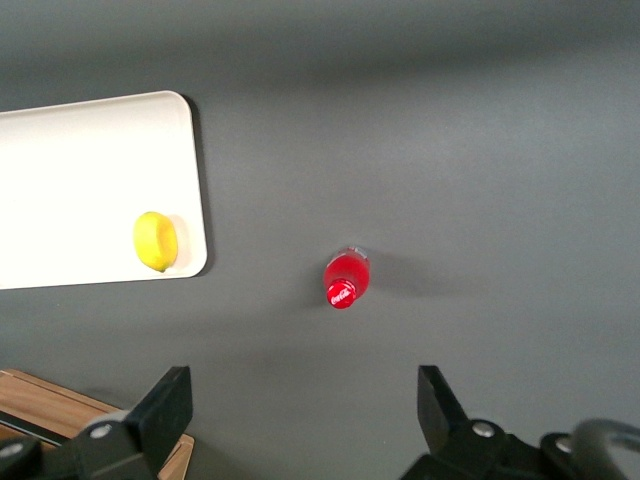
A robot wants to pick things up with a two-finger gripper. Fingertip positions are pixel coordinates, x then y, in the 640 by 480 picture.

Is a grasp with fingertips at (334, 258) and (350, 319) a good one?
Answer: Yes

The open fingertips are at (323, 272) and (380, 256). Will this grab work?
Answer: No

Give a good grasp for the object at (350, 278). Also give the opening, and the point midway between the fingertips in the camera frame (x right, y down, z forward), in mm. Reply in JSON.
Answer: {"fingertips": [[321, 276], [367, 289]], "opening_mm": 51, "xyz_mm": [22, 46, 415]}

